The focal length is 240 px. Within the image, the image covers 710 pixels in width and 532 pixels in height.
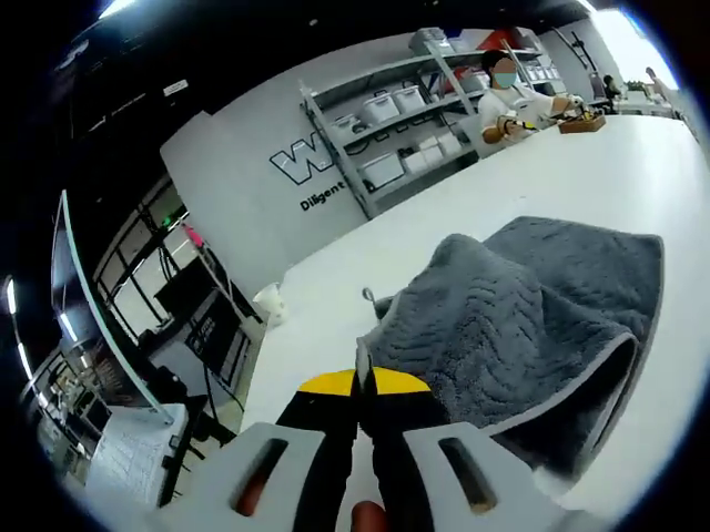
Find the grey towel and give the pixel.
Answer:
[533,321]

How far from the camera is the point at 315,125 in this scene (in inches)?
88.80

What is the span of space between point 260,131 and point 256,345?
7.843 ft

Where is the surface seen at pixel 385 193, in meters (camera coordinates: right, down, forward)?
(0.238, -0.672, 2.075)

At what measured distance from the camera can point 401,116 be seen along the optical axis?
180.2cm

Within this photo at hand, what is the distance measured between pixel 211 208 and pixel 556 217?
105.16 inches

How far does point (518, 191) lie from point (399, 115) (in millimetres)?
1757

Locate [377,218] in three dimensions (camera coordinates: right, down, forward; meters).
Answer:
(0.076, -0.199, 0.960)

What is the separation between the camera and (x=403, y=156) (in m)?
2.54

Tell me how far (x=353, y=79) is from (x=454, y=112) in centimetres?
155.5

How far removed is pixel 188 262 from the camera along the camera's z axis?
8.549 feet

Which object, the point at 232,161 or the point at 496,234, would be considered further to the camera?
the point at 232,161

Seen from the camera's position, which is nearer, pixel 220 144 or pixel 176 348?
pixel 176 348

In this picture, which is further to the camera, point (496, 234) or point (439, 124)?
point (439, 124)

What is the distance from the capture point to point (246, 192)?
221.0 centimetres

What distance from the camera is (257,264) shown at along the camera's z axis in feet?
7.83

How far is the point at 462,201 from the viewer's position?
0.64 meters

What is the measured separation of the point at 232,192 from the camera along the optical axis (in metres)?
2.15
